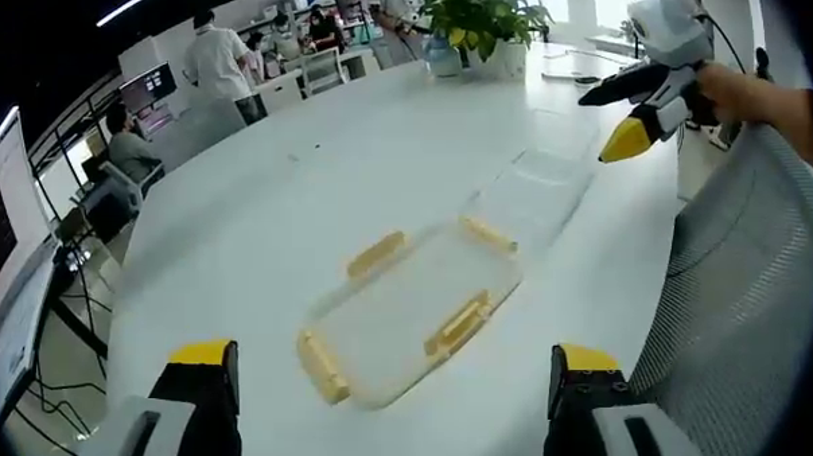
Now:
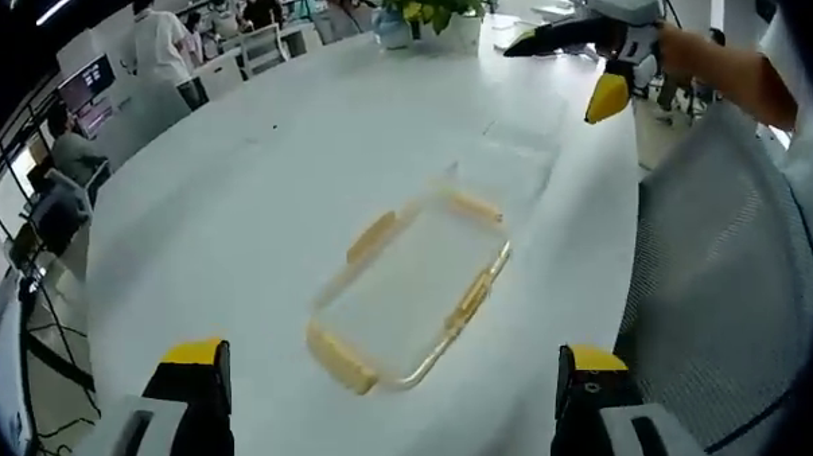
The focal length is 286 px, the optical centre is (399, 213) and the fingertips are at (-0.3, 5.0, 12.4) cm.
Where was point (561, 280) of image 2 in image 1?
[575, 312]
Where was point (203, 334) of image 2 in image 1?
[215, 334]
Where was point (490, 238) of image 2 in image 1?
[499, 267]
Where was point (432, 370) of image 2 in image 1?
[408, 393]
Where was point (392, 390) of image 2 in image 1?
[363, 406]
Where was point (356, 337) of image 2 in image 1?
[341, 349]
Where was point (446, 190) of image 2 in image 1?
[463, 217]
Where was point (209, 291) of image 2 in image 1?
[227, 292]
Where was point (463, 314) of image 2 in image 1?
[448, 340]
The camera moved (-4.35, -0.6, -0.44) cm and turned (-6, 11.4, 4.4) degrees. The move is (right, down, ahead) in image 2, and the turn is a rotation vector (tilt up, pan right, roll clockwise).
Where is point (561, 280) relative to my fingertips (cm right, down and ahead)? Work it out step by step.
Match in image 1: (575, 312)
Lens distortion: noticeable, but triangulation still works here
With the camera's turn undone = (575, 312) rotated by (6, -11.4, -4.4) degrees = (506, 262)
Parallax in x = 506 - 561 = -55 px
Pixels from centre = 506 - 399 = 107 px
Depth = (focal length * move right - pixels from centre * move ahead) / parallax = (286 * (-4.35) - 107 * (-0.44)) / (-55) = (-1244.1 - (-47.08)) / (-55) = -1197.02 / (-55) = 21.8 cm
Right of the camera ~ 14.3 cm
Down from the camera ~ 6.0 cm
Offset = (right, down, depth) - fingertips = (14.3, 6.0, 21.8) - (-0.3, 5.0, 12.4) = (14.6, 1.0, 9.4) cm
Between the fingers? no
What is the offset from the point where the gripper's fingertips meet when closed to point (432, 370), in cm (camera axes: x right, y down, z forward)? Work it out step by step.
Match in image 1: (408, 393)
Lens distortion: noticeable, but triangulation still works here
With the camera's turn undone = (408, 393) rotated by (6, -11.4, -4.4) degrees = (364, 356)
Parallax in x = 364 - 432 = -68 px
Pixels from centre = 364 - 399 = -35 px
Depth = (focal length * move right - pixels from centre * move ahead) / parallax = (286 * (-4.35) - (-35) * (-0.44)) / (-68) = (-1244.1 - 15.4) / (-68) = -1259.5 / (-68) = 18.5 cm
Right of the camera ~ 2.4 cm
Down from the camera ~ 11.5 cm
Offset = (right, down, depth) - fingertips = (2.4, 11.5, 18.5) - (-0.3, 5.0, 12.4) = (2.7, 6.5, 6.1) cm
Between the fingers? no
